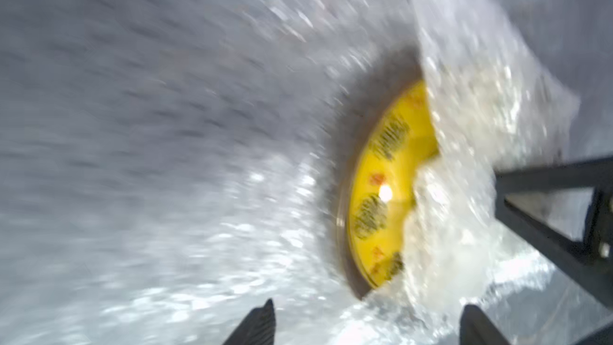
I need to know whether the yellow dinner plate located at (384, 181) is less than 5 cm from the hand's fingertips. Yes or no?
no
